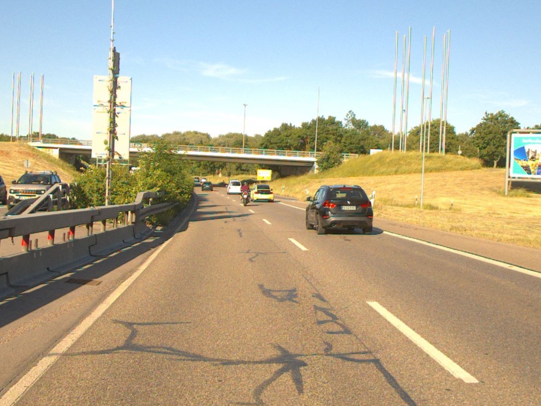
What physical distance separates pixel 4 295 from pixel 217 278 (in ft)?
12.3

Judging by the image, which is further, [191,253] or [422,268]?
[191,253]

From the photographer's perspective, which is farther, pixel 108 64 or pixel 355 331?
pixel 108 64

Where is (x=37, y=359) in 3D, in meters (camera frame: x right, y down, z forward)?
(-2.00, 1.28, 6.23)

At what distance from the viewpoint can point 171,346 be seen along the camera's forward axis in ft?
22.2

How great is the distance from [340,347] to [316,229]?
18.6 m

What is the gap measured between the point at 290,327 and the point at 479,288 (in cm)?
418

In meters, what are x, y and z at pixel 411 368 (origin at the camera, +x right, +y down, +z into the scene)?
(1.19, 1.33, 6.21)

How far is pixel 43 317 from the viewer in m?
8.05

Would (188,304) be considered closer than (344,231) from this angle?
Yes

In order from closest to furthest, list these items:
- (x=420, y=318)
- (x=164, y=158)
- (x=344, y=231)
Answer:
(x=420, y=318), (x=344, y=231), (x=164, y=158)

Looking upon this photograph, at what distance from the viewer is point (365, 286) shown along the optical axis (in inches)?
433

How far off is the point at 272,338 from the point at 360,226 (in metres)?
15.8

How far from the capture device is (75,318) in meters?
8.24

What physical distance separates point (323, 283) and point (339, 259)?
371 centimetres

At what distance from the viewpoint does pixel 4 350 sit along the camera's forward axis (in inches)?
254

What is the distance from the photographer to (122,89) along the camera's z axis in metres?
25.3

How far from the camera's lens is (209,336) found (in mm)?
7300

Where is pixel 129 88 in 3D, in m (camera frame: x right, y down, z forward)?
(-4.97, -3.84, 25.31)

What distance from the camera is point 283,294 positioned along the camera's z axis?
33.5 ft

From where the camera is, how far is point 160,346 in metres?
6.85

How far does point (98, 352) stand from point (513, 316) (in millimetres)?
4944

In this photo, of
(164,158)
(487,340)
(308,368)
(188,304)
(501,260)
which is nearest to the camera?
(308,368)
